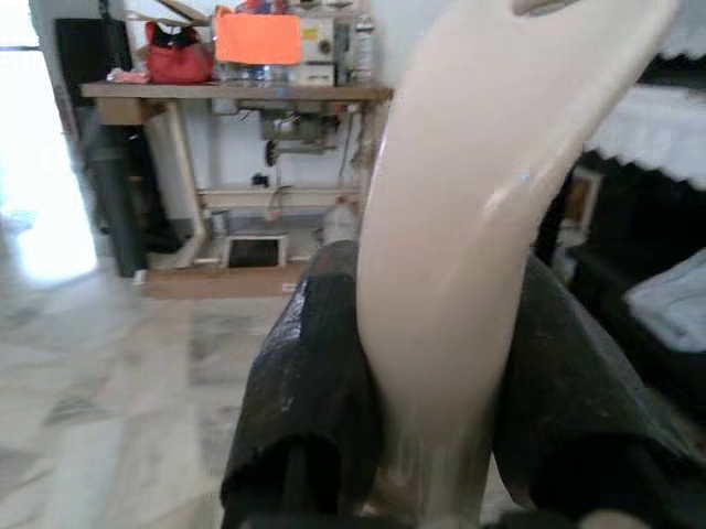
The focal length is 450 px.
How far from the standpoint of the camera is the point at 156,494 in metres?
0.916

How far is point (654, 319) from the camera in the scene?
0.791 meters

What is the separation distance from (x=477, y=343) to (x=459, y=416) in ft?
0.040

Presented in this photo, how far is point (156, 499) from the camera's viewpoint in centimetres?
90.4

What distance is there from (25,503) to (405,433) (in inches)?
45.73

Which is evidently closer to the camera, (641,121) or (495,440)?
(495,440)

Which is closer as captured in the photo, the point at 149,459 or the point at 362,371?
the point at 362,371

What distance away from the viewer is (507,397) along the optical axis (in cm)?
6.2

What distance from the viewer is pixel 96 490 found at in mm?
921

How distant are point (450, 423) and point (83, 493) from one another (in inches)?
44.20

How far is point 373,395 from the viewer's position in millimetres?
62

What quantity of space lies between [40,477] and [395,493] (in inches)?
46.53

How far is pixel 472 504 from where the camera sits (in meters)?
0.072

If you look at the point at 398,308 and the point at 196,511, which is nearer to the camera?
the point at 398,308

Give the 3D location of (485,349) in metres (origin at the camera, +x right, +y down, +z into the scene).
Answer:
(0.017, 0.012, 0.057)

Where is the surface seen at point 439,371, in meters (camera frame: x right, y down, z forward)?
(0.011, 0.015, 0.058)

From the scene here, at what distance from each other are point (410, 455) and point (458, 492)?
1.1 centimetres

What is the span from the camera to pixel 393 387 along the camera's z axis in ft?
0.198

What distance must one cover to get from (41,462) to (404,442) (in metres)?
1.218

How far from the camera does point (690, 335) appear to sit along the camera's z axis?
2.391ft

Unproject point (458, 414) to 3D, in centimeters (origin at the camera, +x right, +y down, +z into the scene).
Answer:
(1.4, 2.1, 6.1)
